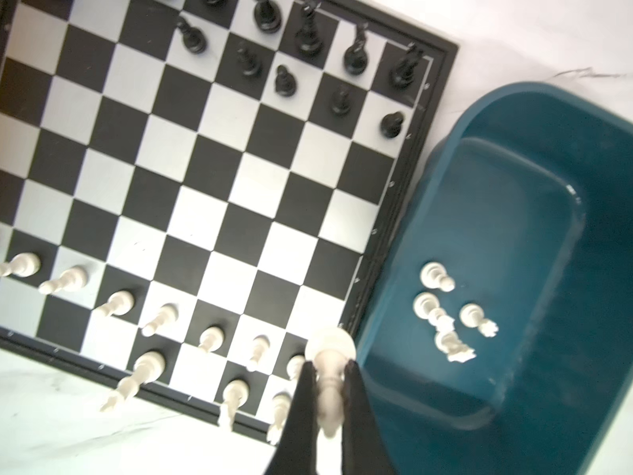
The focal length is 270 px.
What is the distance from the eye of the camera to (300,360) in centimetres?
20.7

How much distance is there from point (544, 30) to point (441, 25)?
0.277ft

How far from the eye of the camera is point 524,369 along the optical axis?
221 mm

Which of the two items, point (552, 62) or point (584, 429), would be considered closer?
point (584, 429)

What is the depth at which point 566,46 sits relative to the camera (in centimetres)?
20.0

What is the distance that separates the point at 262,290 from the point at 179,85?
0.497ft

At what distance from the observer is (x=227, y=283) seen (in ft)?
0.674

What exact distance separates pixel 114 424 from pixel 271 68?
0.306m

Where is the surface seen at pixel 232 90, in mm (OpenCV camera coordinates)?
(-61, -100, 189)

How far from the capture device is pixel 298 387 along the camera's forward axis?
80 mm

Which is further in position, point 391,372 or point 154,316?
point 391,372

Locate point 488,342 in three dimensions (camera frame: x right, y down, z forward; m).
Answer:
(0.148, 0.084, 0.226)

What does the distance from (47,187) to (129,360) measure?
13.4cm

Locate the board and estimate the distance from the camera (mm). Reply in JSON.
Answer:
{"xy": [220, 197], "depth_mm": 198}

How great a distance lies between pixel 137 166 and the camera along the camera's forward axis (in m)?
0.197

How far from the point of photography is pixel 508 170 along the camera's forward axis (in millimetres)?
207

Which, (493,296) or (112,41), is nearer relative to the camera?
(112,41)

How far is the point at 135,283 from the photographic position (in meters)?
0.207
